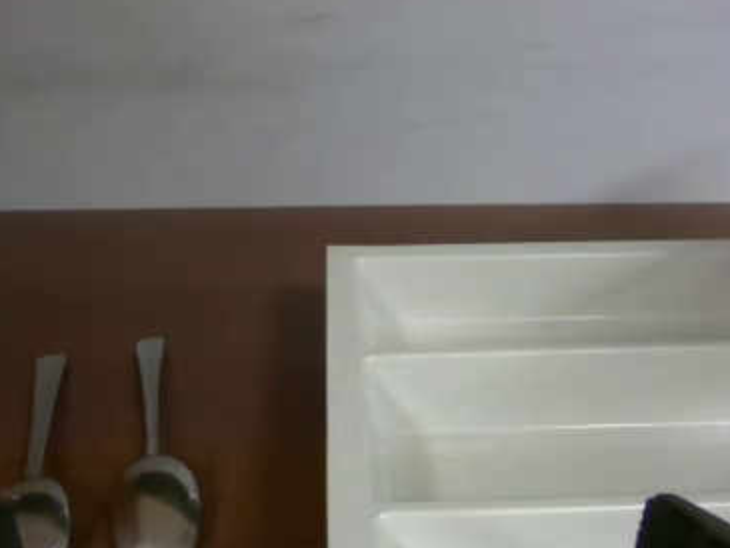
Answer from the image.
Input: Distance from camera: which is greater, point column 417, row 203 or point column 67, row 363? Answer in a sentence.
Output: Seen from the camera, of point column 417, row 203 and point column 67, row 363 the further one is point column 417, row 203.
Input: What's the distance from my viewpoint to point column 137, row 413? No need to be exact. Answer in a sentence.
Output: Point column 137, row 413 appears at a camera distance of 0.37 metres.
Input: Tell me how far into the scene point column 695, row 211 sits, measured from the camera. No need to be exact. Answer in a sentence.
Output: The camera's distance to point column 695, row 211 comes out to 0.62 metres.
